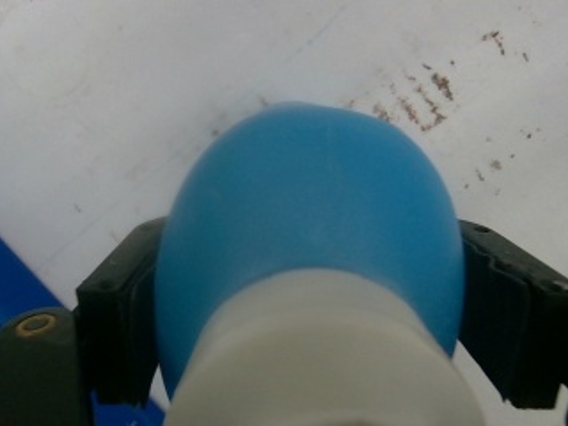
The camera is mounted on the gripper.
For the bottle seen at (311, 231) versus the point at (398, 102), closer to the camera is the bottle seen at (311, 231).
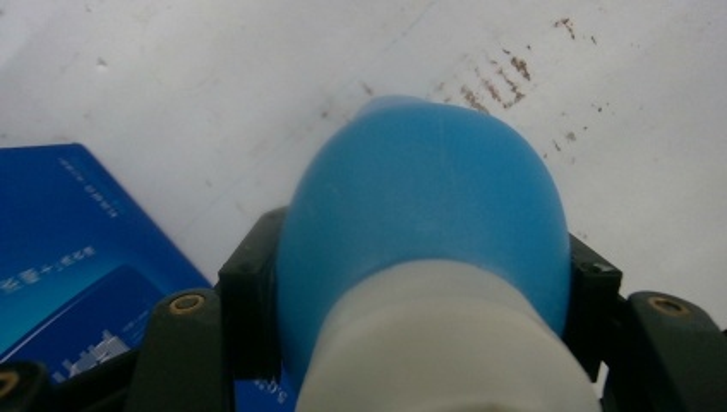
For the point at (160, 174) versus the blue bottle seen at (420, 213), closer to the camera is the blue bottle seen at (420, 213).
